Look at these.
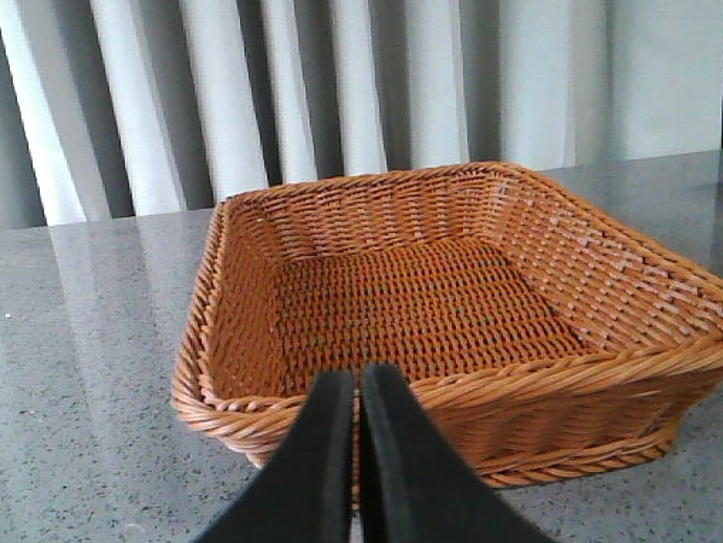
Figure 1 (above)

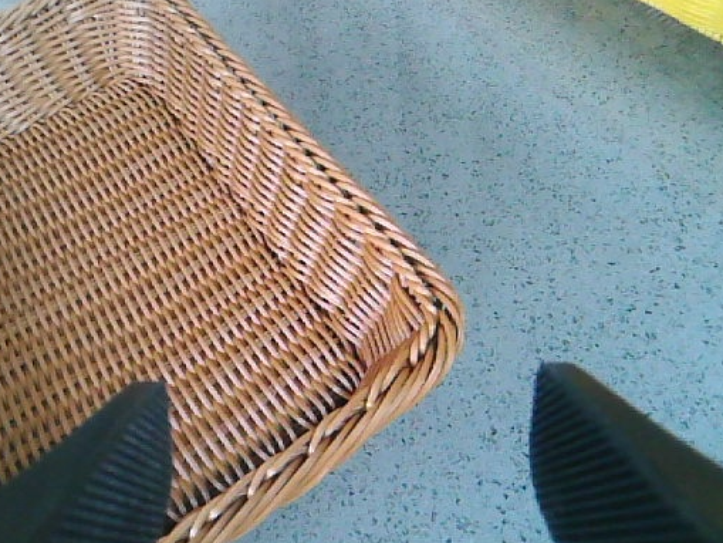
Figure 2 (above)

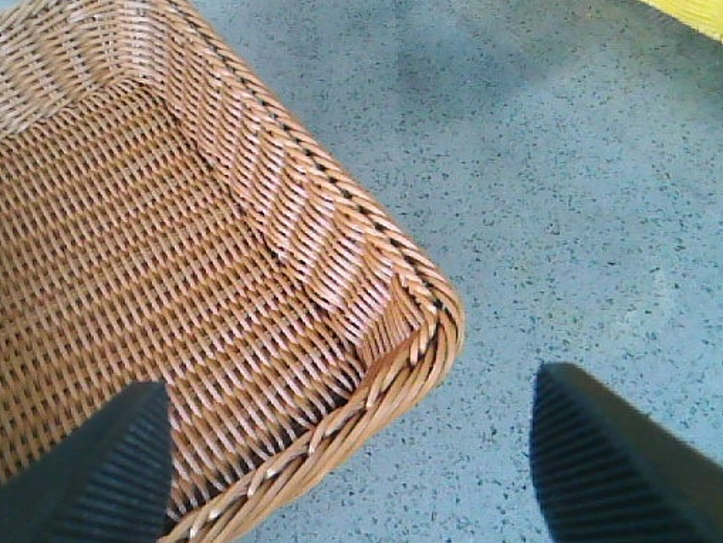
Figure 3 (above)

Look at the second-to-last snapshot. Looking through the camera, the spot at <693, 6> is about 39.1 cm away.
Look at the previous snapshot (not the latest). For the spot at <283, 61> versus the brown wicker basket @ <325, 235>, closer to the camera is the brown wicker basket @ <325, 235>.
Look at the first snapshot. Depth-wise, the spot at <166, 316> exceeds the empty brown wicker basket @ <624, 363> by 24.3 cm.
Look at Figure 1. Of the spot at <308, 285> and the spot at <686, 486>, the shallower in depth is the spot at <686, 486>.
